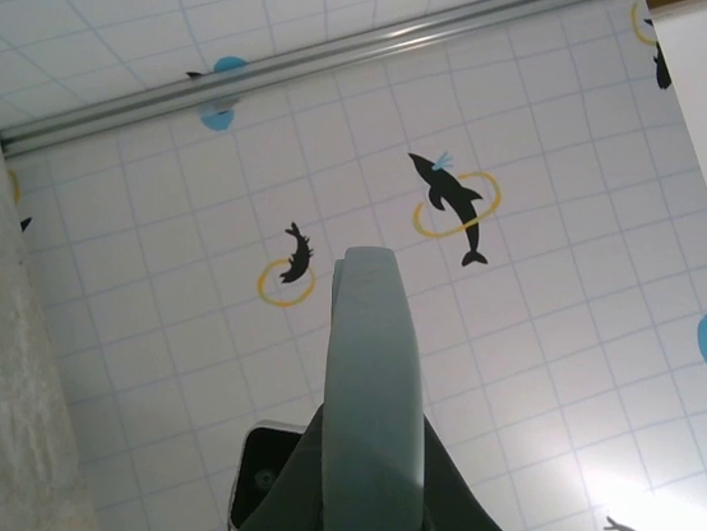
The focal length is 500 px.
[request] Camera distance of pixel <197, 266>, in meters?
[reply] 0.699 m
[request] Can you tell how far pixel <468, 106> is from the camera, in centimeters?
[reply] 72.7 cm
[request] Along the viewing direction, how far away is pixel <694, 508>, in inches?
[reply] 28.2 in
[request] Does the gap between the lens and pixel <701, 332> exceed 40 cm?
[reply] Yes
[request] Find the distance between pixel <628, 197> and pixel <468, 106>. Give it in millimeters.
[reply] 274 mm
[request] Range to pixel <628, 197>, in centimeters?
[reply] 73.2 cm
